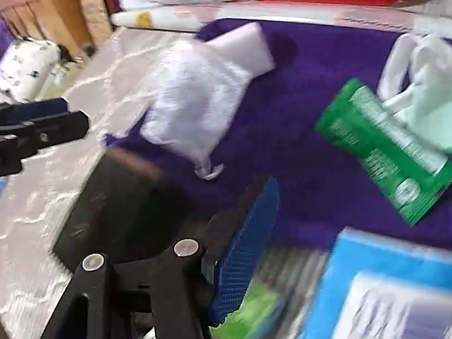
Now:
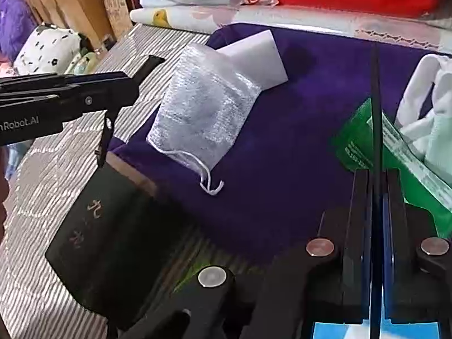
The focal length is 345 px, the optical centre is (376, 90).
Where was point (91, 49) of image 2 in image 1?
[70, 59]
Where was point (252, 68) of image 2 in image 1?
[240, 58]
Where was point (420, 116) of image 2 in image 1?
[401, 90]
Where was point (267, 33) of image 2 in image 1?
[253, 25]
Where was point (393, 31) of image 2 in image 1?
[370, 17]
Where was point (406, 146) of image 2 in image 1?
[389, 118]
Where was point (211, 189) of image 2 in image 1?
[209, 173]
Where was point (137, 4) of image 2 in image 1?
[117, 9]
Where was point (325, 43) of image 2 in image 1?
[307, 32]
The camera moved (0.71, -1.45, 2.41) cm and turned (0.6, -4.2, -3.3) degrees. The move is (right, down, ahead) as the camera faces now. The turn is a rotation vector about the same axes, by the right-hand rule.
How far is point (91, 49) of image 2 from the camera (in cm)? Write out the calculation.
Match in image 1: (70, 59)
Lens distortion: too large to triangulate
Depth by eye ≈ 89.7 cm
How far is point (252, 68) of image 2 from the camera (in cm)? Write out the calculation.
Match in image 1: (240, 58)
Lens distortion: too large to triangulate
Depth by eye ≈ 30.9 cm
